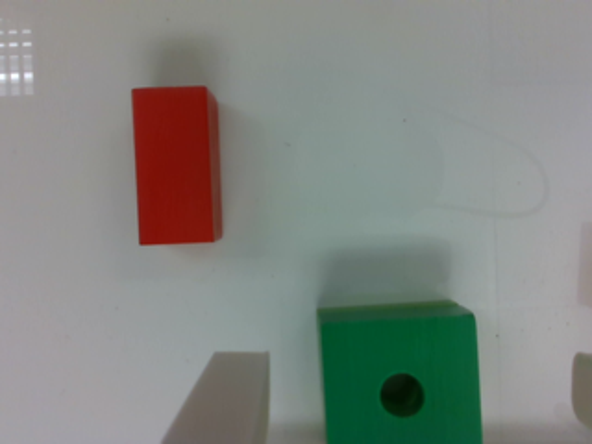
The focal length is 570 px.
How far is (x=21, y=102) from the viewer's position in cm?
24.2

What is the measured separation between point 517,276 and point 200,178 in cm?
14.2

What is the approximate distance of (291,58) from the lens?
0.243 metres

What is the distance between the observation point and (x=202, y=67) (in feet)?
0.795

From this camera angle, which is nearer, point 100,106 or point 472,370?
point 472,370

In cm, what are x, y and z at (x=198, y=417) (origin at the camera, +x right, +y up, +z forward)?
(-1.7, -3.5, 10.0)

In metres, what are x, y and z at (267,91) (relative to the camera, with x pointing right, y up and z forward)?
(-0.013, 0.055, 0.243)

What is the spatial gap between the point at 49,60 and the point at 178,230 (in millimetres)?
96

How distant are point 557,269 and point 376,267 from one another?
78mm

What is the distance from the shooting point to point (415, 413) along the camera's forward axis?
21.9 cm

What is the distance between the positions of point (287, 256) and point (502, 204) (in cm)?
9.6

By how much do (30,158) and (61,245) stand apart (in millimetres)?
39

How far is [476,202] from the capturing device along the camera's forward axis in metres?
0.247

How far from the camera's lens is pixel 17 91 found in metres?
0.242

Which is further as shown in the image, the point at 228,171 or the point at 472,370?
the point at 228,171

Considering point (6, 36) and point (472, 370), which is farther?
point (6, 36)

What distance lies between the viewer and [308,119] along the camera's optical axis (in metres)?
0.244

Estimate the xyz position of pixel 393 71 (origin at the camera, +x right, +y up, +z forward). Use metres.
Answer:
(0.041, 0.064, 0.244)

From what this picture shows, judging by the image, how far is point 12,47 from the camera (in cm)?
24.1

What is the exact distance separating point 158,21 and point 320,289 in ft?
0.438

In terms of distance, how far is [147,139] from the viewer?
21.5 cm
